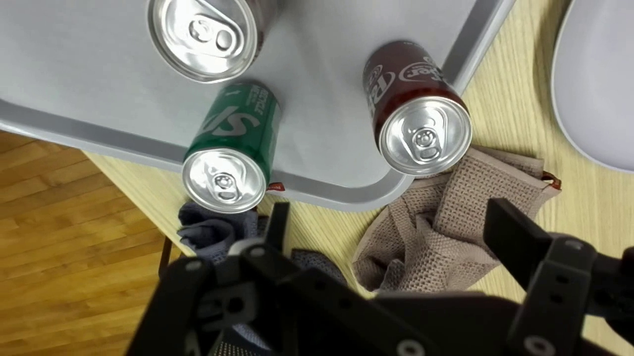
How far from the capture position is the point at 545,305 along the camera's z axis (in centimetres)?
8.0

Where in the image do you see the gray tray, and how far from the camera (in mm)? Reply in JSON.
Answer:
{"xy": [322, 133], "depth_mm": 329}

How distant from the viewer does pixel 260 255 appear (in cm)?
10.9

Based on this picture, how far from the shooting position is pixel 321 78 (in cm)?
29.9

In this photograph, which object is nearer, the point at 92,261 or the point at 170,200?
the point at 170,200

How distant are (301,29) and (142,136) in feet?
0.582

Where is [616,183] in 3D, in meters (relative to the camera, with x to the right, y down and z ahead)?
(0.297, 0.009, 0.363)

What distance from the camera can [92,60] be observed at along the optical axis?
11.51 inches

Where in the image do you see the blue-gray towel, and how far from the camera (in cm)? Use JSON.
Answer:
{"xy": [213, 230], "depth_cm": 36.4}

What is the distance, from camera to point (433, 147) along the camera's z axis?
214 mm

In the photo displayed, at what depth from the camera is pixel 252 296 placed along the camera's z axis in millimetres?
105

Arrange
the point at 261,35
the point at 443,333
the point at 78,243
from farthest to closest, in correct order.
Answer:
1. the point at 78,243
2. the point at 261,35
3. the point at 443,333

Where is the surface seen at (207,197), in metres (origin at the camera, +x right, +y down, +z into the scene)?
(-0.075, 0.015, 0.239)

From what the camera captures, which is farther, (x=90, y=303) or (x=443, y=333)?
(x=90, y=303)

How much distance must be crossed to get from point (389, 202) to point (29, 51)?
333mm

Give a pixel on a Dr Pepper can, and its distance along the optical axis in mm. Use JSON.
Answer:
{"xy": [421, 109], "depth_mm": 203}

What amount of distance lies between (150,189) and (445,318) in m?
0.353

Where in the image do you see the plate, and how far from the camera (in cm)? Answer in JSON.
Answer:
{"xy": [599, 89], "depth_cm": 30.0}

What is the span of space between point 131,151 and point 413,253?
28.3 centimetres

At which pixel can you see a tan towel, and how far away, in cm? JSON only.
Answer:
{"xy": [446, 232], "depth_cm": 33.3}

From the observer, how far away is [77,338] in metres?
1.881

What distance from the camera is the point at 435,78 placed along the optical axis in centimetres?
21.5

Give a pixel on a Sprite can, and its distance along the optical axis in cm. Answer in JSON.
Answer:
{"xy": [233, 143], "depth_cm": 22.1}
